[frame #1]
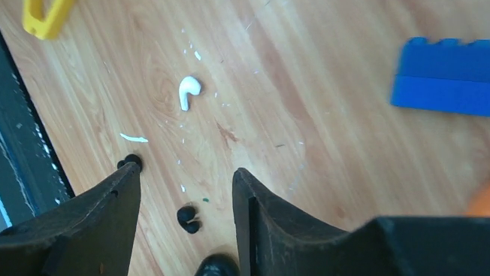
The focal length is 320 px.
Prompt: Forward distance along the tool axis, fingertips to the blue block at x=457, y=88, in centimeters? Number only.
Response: 5.8

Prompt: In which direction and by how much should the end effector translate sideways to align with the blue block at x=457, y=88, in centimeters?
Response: 15.8 to the right

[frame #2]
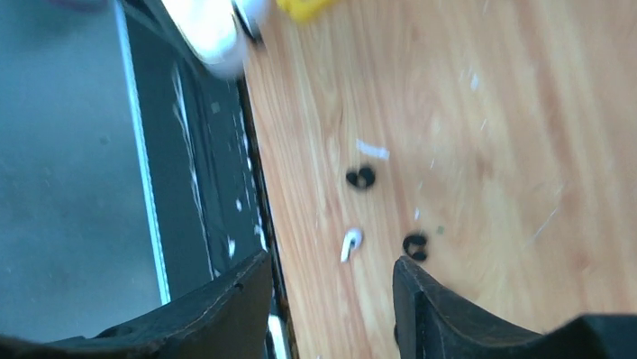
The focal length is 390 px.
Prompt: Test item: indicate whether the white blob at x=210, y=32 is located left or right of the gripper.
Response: left

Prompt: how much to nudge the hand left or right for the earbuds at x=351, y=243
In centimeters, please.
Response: 1.0 to the right

